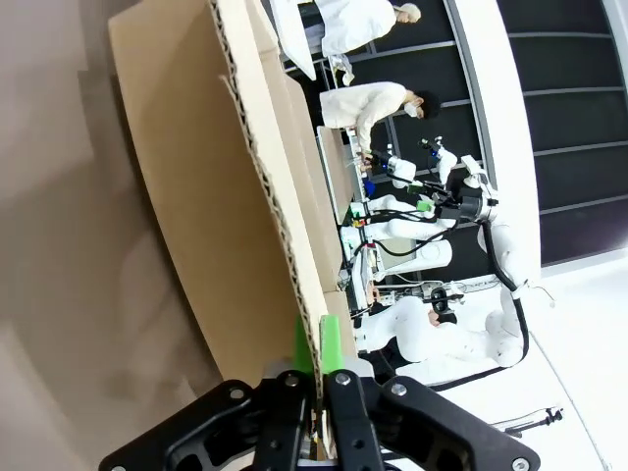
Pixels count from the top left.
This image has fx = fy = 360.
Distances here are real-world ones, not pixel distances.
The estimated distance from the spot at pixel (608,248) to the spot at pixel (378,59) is 4827 mm.
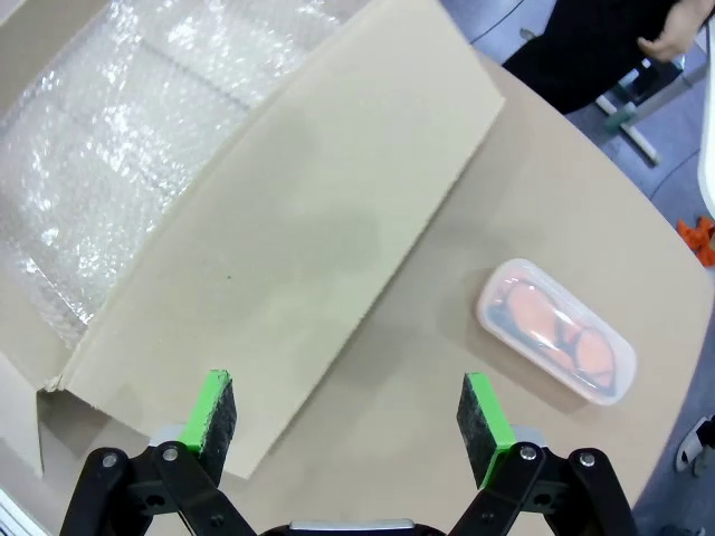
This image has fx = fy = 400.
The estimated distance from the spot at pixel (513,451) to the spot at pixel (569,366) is 261 mm.
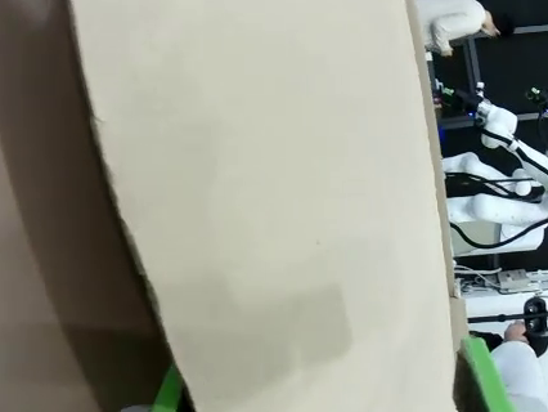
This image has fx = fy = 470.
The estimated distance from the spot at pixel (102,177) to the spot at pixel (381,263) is 101 mm.
